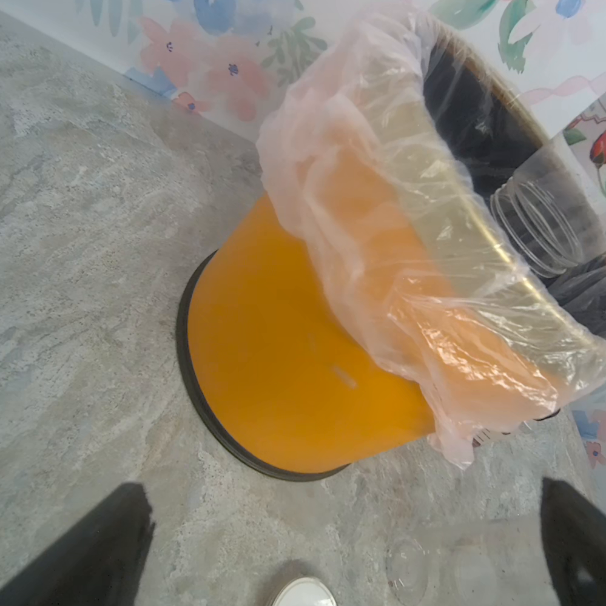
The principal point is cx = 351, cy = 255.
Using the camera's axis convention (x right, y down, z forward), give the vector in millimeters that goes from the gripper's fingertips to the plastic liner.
(20, -99, 68)
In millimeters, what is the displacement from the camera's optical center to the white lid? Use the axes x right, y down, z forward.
(-28, 224, 299)
